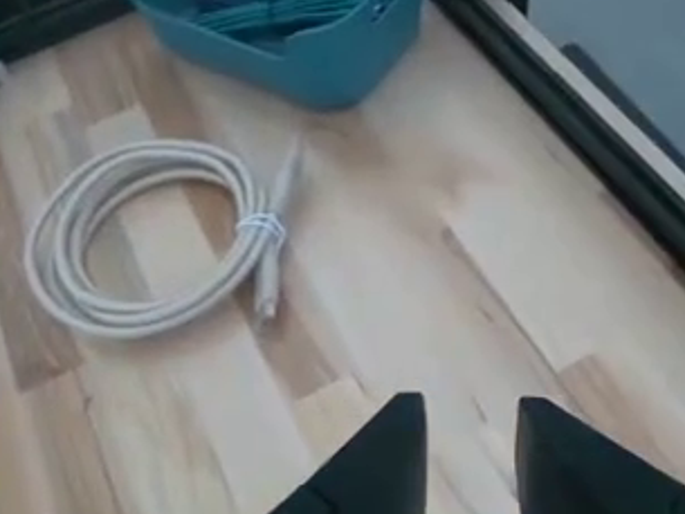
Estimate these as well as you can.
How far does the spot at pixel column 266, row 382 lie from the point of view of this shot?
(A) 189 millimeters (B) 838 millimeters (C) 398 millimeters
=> C
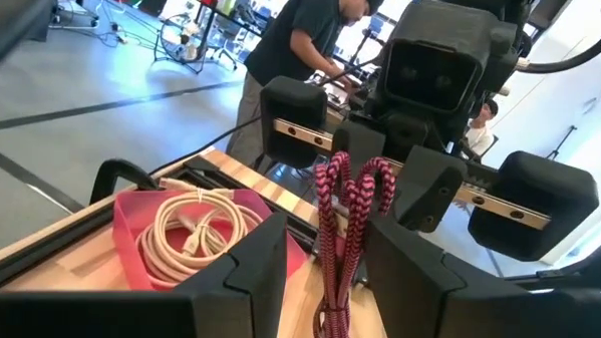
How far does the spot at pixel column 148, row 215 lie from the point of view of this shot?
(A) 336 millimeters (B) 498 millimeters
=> B
